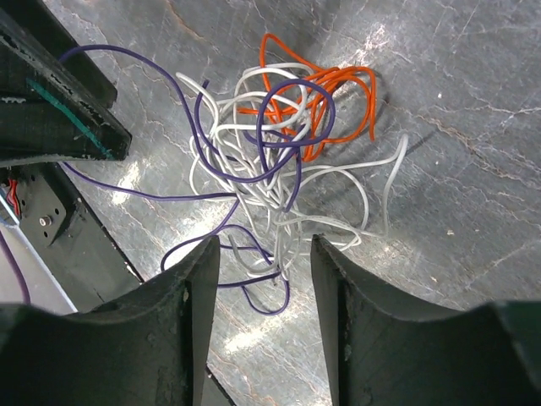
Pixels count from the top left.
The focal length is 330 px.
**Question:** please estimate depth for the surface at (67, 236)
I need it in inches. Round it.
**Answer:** about 12 inches

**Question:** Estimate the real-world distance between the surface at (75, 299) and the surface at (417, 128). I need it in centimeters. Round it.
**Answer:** about 35 centimeters

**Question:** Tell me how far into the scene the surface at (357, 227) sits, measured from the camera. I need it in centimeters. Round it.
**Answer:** about 18 centimeters

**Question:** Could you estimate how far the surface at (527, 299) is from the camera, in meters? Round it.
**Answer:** about 0.15 meters

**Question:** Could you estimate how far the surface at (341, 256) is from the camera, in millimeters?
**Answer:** about 116 millimeters

